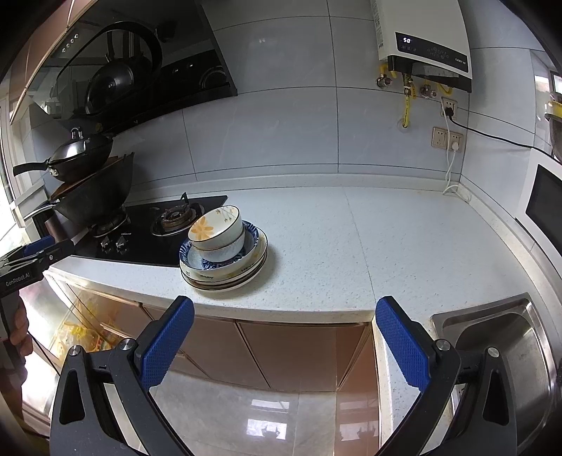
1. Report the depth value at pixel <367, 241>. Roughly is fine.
53 cm
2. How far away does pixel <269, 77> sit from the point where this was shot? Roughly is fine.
61 cm
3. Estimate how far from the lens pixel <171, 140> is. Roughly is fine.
78 cm
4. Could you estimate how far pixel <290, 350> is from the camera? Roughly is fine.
52 cm
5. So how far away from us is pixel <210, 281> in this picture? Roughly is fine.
38 cm
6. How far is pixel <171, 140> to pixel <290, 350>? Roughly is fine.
91 cm
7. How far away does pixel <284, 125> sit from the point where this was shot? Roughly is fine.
72 cm
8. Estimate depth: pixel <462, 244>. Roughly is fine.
47 cm
